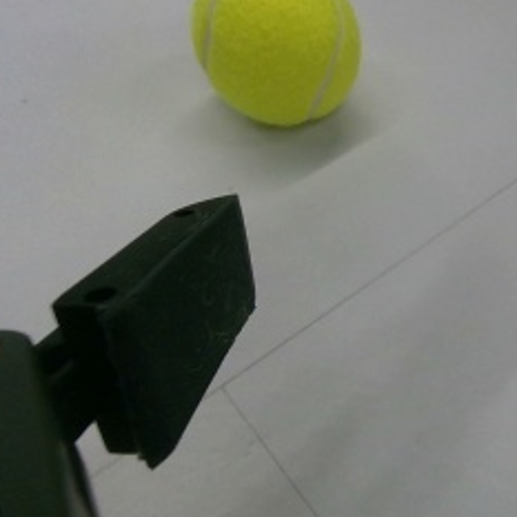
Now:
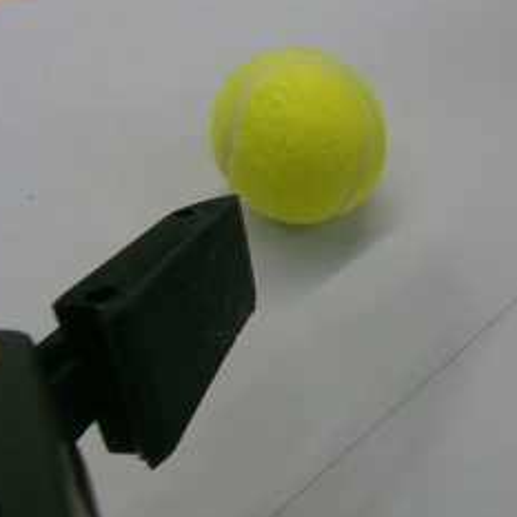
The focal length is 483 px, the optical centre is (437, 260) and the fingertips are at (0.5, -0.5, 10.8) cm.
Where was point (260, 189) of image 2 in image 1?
[237, 77]
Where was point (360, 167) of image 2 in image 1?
[334, 71]
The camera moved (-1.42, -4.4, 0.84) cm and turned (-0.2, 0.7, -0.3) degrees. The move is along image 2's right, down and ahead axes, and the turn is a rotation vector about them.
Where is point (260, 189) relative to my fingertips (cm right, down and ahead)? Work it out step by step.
Same point in image 1: (237, 77)
Lens distortion: small
Without the rotation = (237, 77) rotated by (0.2, -0.7, 0.3) degrees = (231, 73)
Shift in y = 73 - 189 = -116 px
Pixels from centre = 73 - 260 = -187 px
Depth = (focal length * move down - pixels from centre * move ahead) / shift = (483 * (-4.4) - (-187) * 0.84) / (-116) = (-2125.2 - (-157.08)) / (-116) = -1968.12 / (-116) = 17.0 cm
Right of the camera = (x - centre x) * depth / focal length = (260 - 437) * 17.0 / 483 = -6.2 cm
Down from the camera = (y - centre y) * depth / focal length = (189 - 260) * 17.0 / 483 = -2.5 cm
Offset = (right, down, depth) - fingertips = (-6.2, -2.5, 17.0) - (0.5, -0.5, 10.8) = (-6.7, -2.0, 6.2) cm
Would the fingertips close on that exact spot? no
